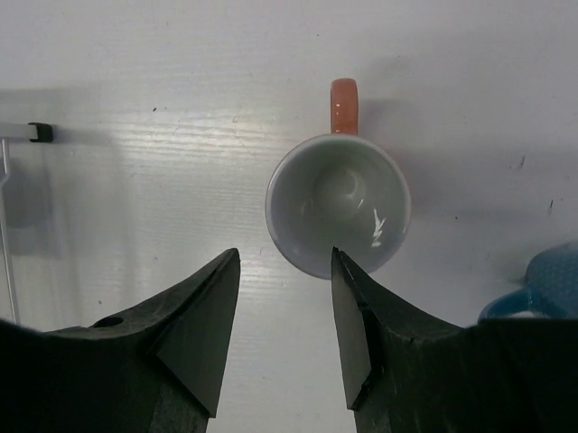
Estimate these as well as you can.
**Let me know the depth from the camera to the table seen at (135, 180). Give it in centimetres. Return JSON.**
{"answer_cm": 26.6}

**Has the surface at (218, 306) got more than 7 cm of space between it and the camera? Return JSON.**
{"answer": true}

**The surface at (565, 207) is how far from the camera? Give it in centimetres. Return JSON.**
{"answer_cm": 23.5}

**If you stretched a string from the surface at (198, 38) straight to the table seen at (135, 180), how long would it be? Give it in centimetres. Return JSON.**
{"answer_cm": 11.2}

